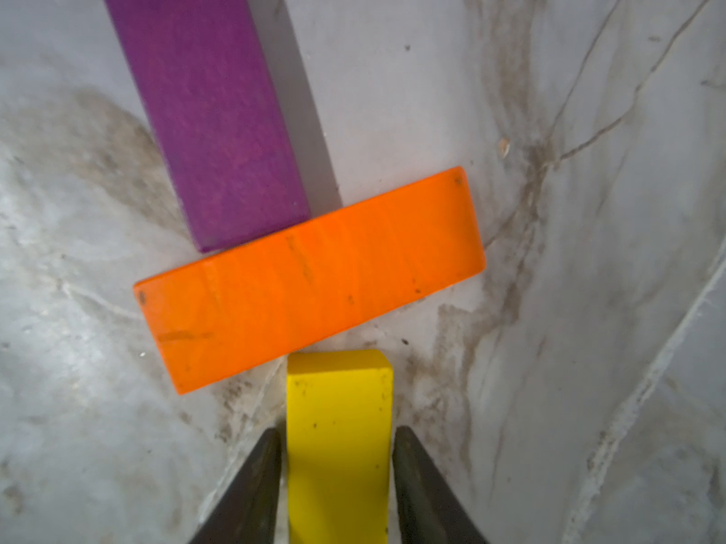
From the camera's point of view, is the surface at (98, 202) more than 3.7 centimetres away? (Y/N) Y.
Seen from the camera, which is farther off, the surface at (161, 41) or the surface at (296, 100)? The surface at (296, 100).
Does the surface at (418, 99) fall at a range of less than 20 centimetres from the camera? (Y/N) Y.
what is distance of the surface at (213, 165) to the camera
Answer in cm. Approx. 6.8 centimetres.
